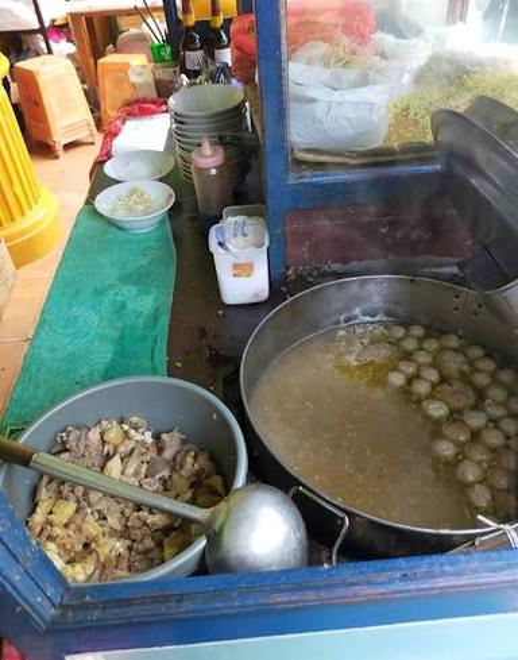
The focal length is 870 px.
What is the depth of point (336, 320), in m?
1.658
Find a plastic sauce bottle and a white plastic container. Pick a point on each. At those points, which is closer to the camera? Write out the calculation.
Plastic sauce bottle: at (211, 182), depth ~ 183.4 cm
White plastic container: at (242, 259), depth ~ 166.2 cm
Depths: 166.2 < 183.4
Answer: white plastic container
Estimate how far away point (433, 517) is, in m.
1.371
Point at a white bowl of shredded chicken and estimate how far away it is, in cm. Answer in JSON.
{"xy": [135, 204], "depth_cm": 203.0}
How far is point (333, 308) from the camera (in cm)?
164.2
